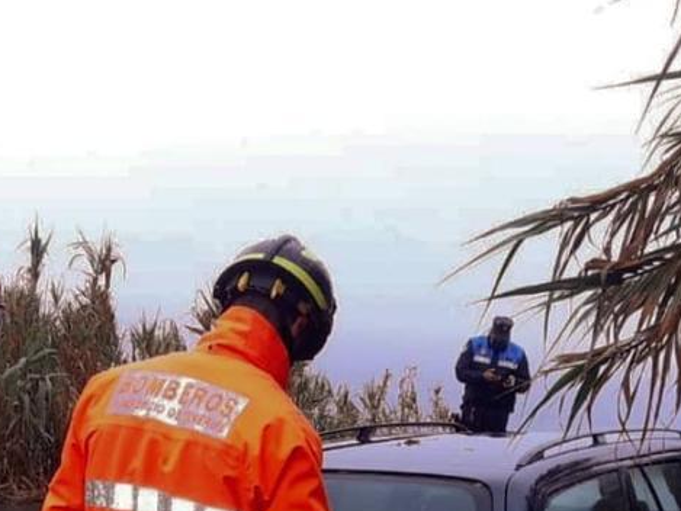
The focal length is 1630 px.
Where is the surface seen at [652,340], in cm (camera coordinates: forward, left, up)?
(624, -117, -32)

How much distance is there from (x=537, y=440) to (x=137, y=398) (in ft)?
8.79

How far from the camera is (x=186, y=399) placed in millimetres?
3288

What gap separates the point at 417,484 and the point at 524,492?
1.17 ft

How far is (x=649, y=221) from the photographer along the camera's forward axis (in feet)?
21.3

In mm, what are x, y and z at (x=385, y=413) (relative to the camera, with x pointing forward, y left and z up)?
(12619, -344, -1210)

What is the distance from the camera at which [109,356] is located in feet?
43.6

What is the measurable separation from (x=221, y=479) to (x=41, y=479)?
10015mm

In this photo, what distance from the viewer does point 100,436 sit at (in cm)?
342

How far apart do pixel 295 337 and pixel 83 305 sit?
1004 centimetres

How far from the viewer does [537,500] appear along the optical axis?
522 centimetres

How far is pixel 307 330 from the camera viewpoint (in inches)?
134

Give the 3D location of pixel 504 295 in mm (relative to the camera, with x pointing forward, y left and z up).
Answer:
(6250, -621, -151)

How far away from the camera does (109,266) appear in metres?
13.4

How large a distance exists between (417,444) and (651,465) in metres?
0.98

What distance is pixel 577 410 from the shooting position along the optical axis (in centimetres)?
627

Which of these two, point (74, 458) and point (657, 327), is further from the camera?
point (657, 327)

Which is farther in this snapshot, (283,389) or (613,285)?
(613,285)

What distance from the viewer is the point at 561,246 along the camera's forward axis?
663cm

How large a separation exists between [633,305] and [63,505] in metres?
3.28

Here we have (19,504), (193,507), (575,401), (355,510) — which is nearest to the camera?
(193,507)

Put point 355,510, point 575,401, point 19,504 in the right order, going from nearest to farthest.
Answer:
point 355,510, point 575,401, point 19,504

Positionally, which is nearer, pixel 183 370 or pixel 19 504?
pixel 183 370
